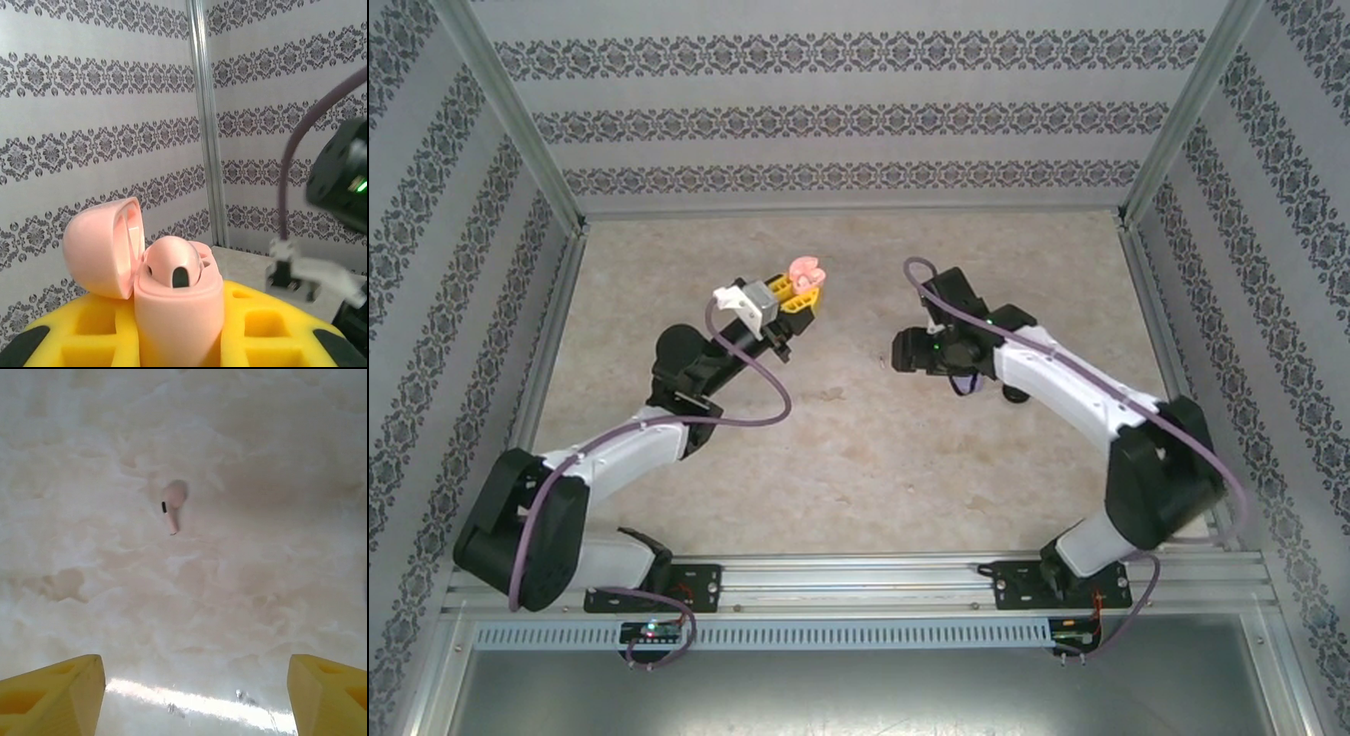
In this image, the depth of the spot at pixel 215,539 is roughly 207 mm.
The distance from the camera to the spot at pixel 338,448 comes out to 184 mm.
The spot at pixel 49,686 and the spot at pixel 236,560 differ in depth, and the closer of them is the spot at pixel 49,686.
